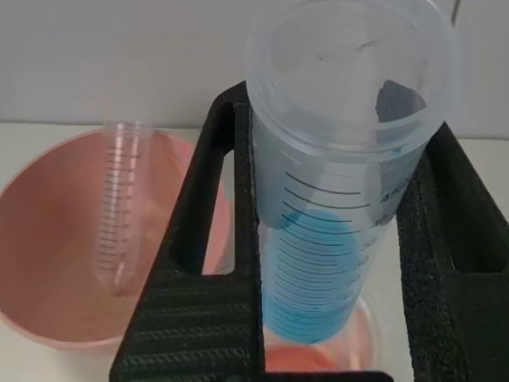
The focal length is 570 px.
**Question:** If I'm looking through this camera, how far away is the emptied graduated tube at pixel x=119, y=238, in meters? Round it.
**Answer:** I'd say 0.36 meters.

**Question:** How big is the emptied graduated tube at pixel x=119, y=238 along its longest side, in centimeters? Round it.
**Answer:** Looks like 12 centimeters.

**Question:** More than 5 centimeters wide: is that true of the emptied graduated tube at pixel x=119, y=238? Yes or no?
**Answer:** No.

